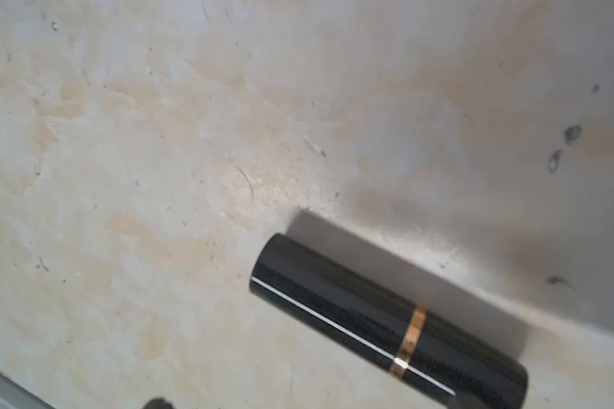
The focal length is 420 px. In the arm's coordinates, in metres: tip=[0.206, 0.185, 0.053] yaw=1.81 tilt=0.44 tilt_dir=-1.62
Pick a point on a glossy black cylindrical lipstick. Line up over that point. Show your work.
Glossy black cylindrical lipstick: pixel (391, 329)
Going straight down, the gripper lands at: (353, 325)
Error right in the picture ≈ 0.010 m
Error up in the picture ≈ 0.001 m
Picture right, in the arm's axes = (cos(yaw), sin(yaw)) = (cos(1.81), sin(1.81)) = (-0.237, 0.972)
Picture up, in the arm's axes = (-sin(yaw), cos(yaw)) = (-0.972, -0.237)
Move = error right × picture right + error up × picture up = 0.010 × (-0.237, 0.972) + 0.001 × (-0.972, -0.237) = (-0.003, 0.009) m
Target = tip + move = (0.206, 0.185) + (-0.003, 0.009) = (0.203, 0.194) m
Length of the move = √((-0.003)² + 0.009²) = 0.009 m
Lined up already (within 0.02 m)? 0.009 < 0.02, so yes
